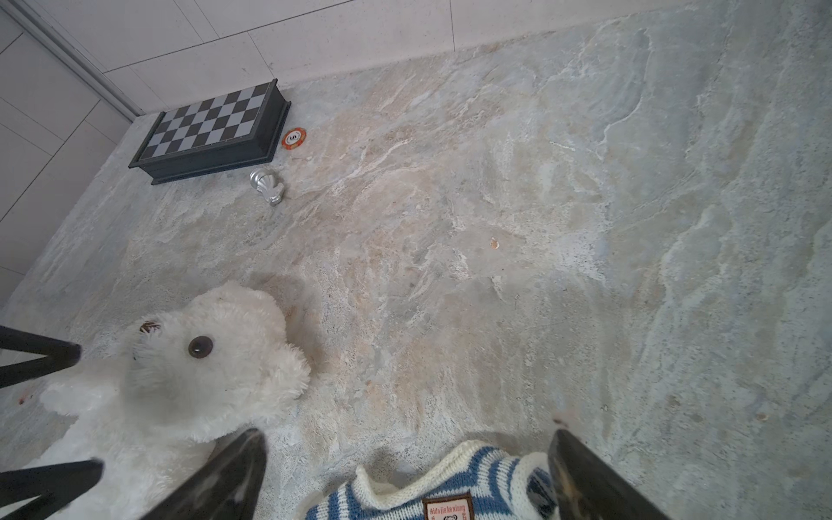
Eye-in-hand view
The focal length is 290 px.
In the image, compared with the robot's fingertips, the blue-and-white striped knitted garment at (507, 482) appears lower.
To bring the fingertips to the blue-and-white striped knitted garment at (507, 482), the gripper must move 66 mm to the right, 93 mm down and 43 mm forward.
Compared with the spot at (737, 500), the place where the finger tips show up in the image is higher.
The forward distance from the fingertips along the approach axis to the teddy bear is 108 mm.
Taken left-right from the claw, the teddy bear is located 144 mm to the left.
